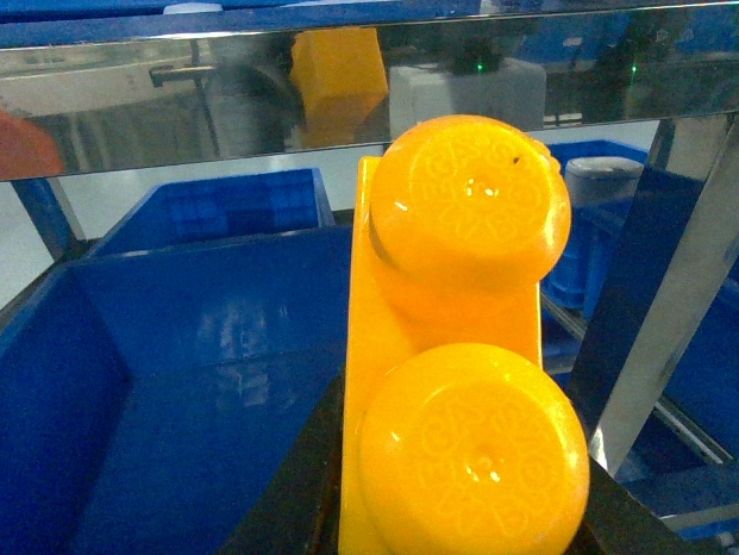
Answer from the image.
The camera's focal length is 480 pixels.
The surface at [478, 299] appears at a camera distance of 6.7 cm.
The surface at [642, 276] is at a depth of 23.8 cm.
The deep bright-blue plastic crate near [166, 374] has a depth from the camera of 62.0 cm.
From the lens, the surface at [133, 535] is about 42.9 cm away.
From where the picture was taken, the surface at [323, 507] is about 6.4 cm away.
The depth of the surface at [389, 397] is 6.4 cm.
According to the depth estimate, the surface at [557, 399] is 6.3 cm from the camera.
